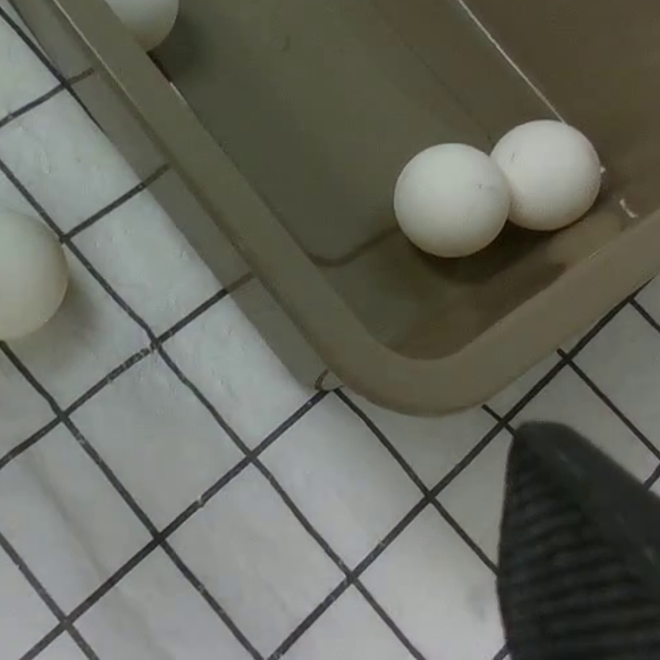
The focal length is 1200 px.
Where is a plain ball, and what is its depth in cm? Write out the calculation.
Location: (449, 192)
Opposite edges: (394, 200), (509, 200)
Size in pixels = 509 - 394 = 115 px
Real size ≈ 3.9 cm
Depth = focal length * real size / size in pixels = 1200 * 3.9 / 115 = 40.7 cm
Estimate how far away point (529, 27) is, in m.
0.478
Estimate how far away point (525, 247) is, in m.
0.441
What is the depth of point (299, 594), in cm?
36.9
